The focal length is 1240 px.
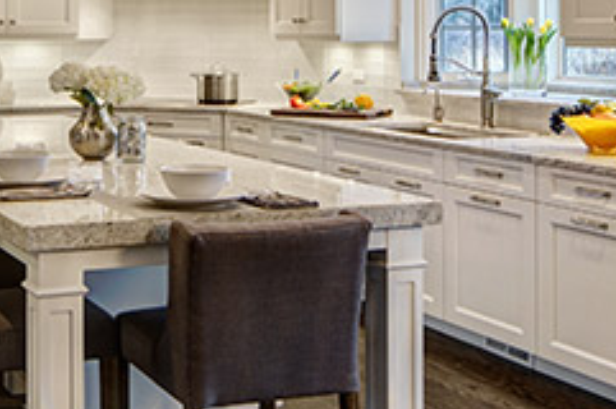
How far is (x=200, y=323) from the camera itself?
9.05 feet

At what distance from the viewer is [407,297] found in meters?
3.20

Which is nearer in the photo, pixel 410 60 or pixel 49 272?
pixel 49 272

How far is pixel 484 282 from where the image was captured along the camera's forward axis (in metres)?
5.06

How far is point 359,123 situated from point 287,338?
3.15 metres

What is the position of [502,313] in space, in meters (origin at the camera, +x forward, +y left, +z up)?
(4.98, -0.75, -0.42)

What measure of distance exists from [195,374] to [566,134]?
9.73 ft

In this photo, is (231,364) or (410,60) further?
(410,60)

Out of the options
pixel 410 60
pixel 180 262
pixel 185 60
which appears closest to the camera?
pixel 180 262

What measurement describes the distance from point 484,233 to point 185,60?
12.1 ft

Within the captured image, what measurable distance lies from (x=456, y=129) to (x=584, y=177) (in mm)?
1408

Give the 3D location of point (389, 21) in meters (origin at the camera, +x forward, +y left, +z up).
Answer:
(6.66, -0.44, 0.98)

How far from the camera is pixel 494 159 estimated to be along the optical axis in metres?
4.91

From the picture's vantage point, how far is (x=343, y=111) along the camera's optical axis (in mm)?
6425

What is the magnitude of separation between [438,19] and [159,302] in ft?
9.81

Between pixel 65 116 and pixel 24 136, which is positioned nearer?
pixel 24 136

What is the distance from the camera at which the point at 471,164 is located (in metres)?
5.06

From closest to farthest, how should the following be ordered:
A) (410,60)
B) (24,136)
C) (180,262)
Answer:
(180,262) → (24,136) → (410,60)

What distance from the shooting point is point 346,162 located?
5.93 meters

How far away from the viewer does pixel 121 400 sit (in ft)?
10.9

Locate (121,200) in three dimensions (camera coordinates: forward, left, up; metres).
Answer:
(3.22, 0.49, 0.01)

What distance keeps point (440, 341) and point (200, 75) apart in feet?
9.02

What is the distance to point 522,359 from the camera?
500 cm
